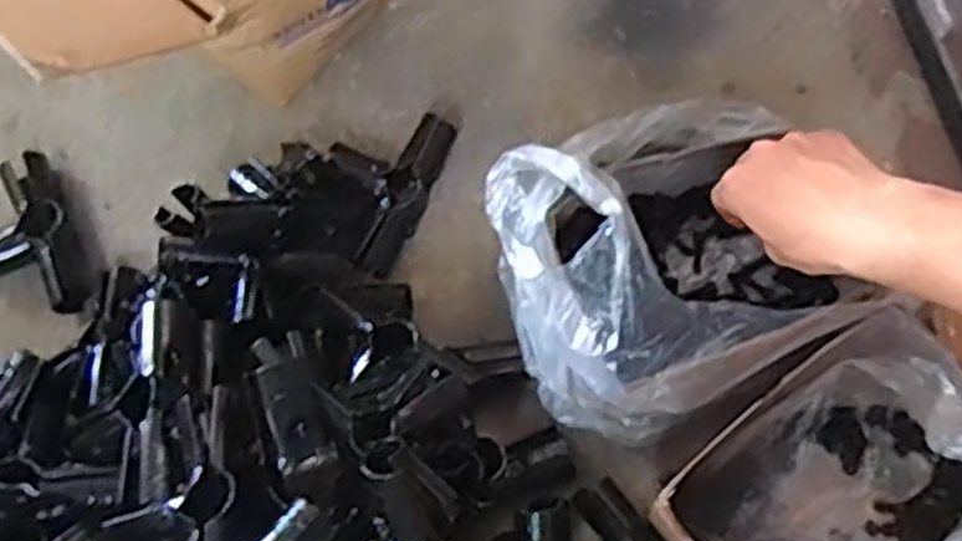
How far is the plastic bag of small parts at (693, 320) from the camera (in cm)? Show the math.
Opposite edges: (500, 285), (786, 130)
Actual span ≈ 22.1 cm
Apparent span = √((786 - 500)² + (285 - 130)²) = 325 px
Focal length ≈ 940 px
Depth = focal length · actual span / apparent span = 940 · 22.1 / 325 = 63.9 cm
